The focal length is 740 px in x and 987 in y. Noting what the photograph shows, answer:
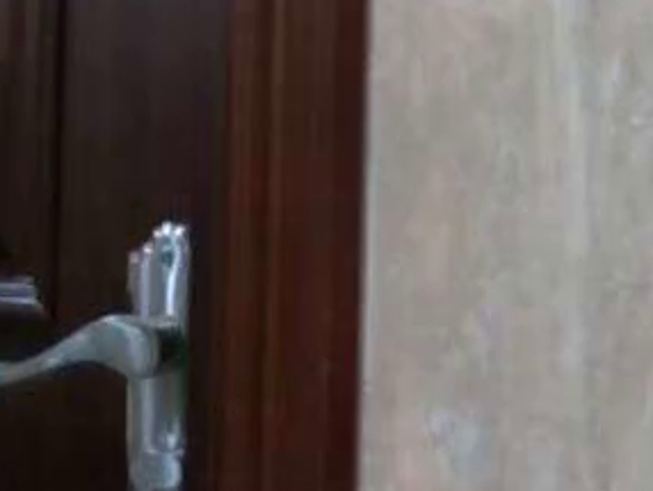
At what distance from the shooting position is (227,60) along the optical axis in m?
0.294

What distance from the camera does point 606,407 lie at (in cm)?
27.6

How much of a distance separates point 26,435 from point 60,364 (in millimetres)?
72

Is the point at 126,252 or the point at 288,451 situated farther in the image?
the point at 126,252

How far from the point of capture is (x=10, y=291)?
0.422 m

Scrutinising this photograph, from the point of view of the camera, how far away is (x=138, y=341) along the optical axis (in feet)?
1.195

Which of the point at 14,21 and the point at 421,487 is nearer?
the point at 421,487

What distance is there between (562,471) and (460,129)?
10.8 cm

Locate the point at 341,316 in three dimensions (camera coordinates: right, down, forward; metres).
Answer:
(0.006, 0.019, 0.269)

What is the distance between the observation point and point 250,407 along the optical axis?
0.916 feet

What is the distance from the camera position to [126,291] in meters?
0.410

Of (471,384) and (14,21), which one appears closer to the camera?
(471,384)

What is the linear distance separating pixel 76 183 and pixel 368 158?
0.681 feet

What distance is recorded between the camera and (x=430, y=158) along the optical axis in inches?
11.44

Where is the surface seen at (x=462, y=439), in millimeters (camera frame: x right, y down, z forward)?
(54, 57, 285)

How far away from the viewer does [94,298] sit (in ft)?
1.357

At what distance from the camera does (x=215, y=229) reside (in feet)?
0.970

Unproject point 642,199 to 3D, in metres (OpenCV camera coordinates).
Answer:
(0.123, -0.013, 0.276)

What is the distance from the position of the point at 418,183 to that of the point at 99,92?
20.8cm

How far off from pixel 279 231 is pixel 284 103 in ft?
0.117

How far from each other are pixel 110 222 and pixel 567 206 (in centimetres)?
24.8
